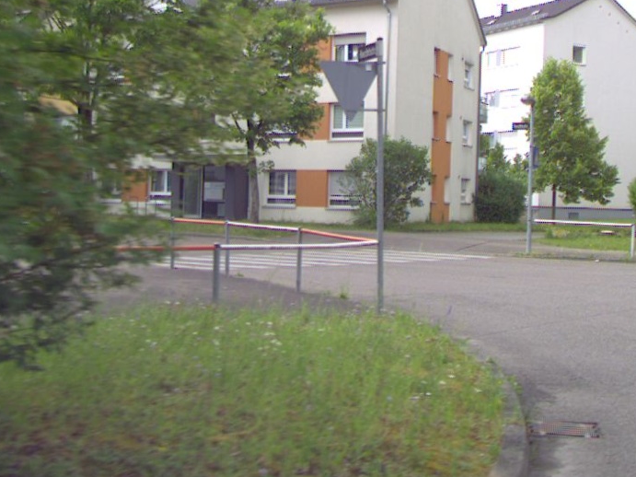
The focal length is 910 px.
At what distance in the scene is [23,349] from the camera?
652 centimetres

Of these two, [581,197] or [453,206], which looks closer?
[453,206]

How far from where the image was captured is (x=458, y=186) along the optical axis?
4368 centimetres

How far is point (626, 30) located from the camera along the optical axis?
6488 cm

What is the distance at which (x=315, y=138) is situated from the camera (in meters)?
38.4

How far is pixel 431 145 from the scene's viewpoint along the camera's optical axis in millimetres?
40302

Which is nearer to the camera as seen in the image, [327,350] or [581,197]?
[327,350]

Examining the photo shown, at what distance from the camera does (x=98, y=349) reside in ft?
20.9

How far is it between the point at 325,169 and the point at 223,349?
3144cm

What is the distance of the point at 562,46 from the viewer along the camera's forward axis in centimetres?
6181

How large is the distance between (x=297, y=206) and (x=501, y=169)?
22.2 meters

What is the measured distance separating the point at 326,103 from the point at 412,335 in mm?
29749

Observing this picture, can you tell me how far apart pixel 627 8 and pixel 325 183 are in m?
36.3

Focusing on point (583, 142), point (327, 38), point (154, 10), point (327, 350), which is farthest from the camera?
point (583, 142)

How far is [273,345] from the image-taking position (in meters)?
7.31

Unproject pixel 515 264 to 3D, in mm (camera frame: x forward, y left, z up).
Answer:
(21210, -4448, -575)

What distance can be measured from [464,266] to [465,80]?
24.9 metres

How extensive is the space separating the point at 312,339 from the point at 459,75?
37.2m

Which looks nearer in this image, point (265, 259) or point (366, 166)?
point (265, 259)

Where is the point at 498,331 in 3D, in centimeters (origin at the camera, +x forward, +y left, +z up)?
(1132, -216, -107)

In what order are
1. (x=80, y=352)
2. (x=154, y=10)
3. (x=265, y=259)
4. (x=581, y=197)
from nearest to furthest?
(x=154, y=10), (x=80, y=352), (x=265, y=259), (x=581, y=197)

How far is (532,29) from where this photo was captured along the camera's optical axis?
204 ft

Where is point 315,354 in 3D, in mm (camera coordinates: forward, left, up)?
(7693, 37, -926)
